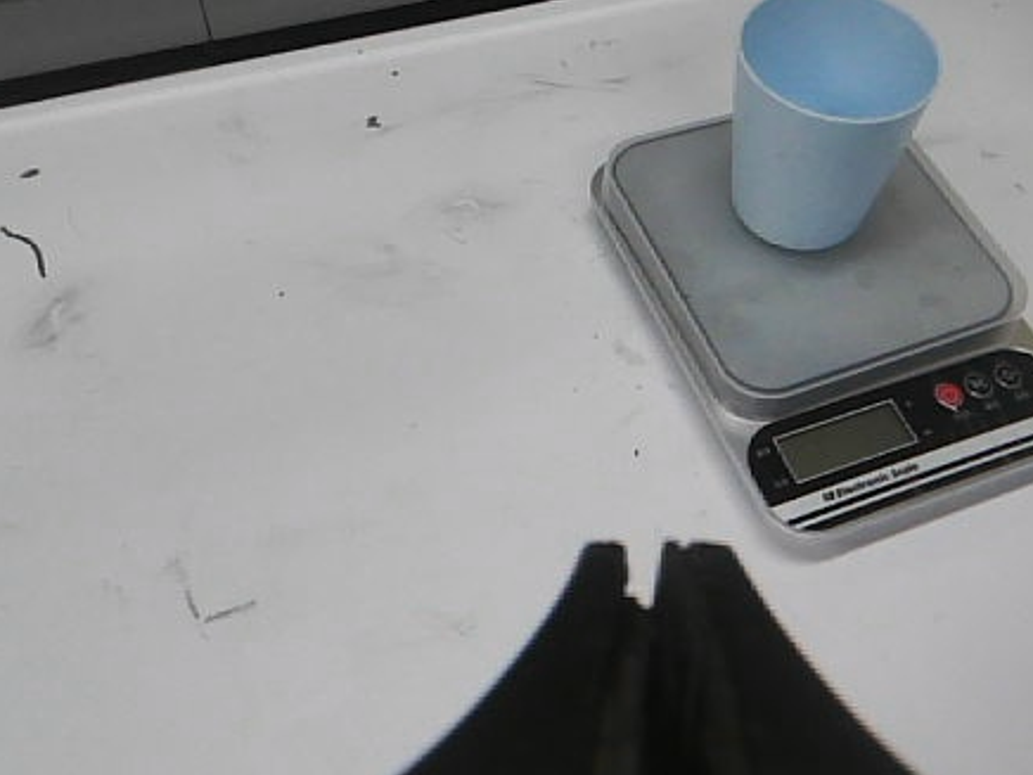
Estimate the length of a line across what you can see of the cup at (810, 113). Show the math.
Actual span ~ 6.7 cm
Endpoints: (738, 79), (899, 156)
Span in pixels = sqrt((899 - 738)**2 + (156 - 79)**2) = 178 px
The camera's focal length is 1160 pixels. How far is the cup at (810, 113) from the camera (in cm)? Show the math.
Depth = focal length * actual span / span in pixels = 1160 * 6.7 / 178 = 43.7 cm
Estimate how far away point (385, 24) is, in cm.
59.3
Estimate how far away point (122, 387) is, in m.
0.449
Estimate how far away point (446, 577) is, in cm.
41.8
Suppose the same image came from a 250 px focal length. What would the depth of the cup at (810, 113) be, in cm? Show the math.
Depth = focal length * actual span / span in pixels = 250 * 6.7 / 178 = 9.4 cm
